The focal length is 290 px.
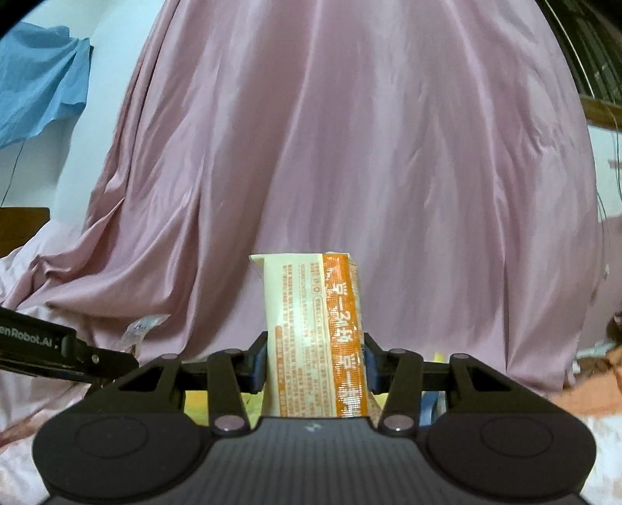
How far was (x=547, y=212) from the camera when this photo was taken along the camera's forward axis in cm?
37.1

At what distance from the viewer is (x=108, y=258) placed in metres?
0.532

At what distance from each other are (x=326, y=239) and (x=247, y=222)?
171 mm

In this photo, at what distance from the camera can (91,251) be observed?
499 mm

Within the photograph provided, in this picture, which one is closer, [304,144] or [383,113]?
[383,113]

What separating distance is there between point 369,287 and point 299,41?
1.894 feet

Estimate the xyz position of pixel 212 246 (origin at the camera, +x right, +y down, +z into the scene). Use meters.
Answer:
(-0.178, -0.041, 0.477)

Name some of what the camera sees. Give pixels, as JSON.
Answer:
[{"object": "blue cloth", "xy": [39, 78]}]

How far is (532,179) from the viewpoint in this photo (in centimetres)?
38.3

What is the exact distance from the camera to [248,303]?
1.858 ft

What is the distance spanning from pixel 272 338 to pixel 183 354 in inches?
18.37

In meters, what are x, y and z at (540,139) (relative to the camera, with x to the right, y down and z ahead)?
(0.404, -0.235, 0.357)

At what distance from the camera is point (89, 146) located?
0.877 m

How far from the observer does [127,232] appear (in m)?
0.522

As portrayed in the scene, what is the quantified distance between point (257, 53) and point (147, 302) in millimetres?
530

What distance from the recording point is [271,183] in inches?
22.62

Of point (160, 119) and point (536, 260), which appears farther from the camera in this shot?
point (160, 119)

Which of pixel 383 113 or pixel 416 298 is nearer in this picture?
pixel 383 113
